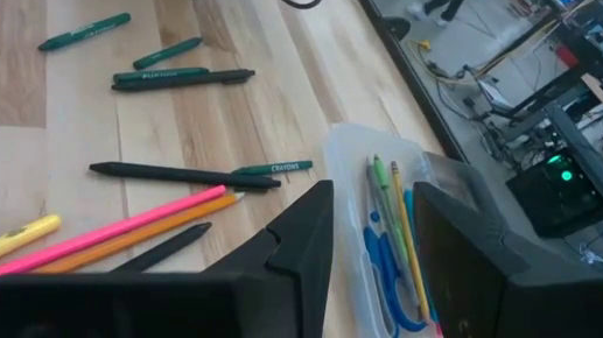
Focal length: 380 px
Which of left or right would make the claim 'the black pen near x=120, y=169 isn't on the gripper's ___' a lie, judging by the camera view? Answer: left
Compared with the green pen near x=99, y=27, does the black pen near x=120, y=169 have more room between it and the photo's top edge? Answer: yes
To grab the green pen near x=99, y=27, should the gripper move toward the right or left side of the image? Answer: left
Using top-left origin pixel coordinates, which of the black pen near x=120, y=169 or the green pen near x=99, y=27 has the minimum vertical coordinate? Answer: the green pen
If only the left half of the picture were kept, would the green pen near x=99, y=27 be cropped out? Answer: no
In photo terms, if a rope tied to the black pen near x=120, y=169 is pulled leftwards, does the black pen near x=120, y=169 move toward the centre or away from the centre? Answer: away from the centre
